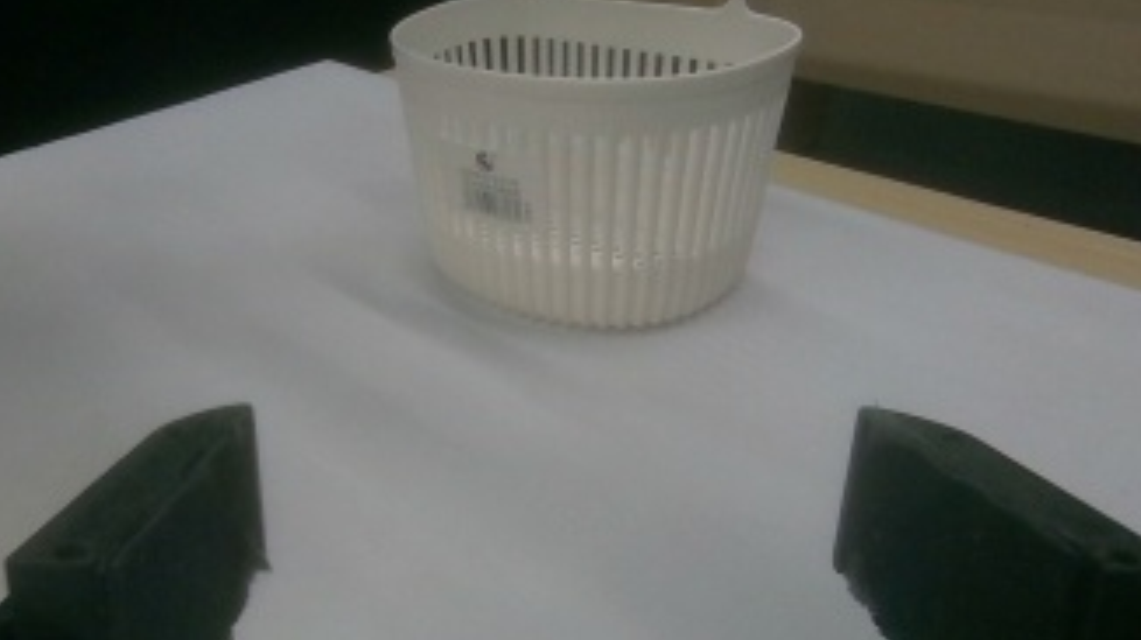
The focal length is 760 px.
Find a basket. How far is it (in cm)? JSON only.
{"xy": [593, 106], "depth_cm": 26.6}
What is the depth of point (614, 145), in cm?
27.5
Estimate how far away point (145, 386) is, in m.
0.314
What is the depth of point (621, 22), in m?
0.353
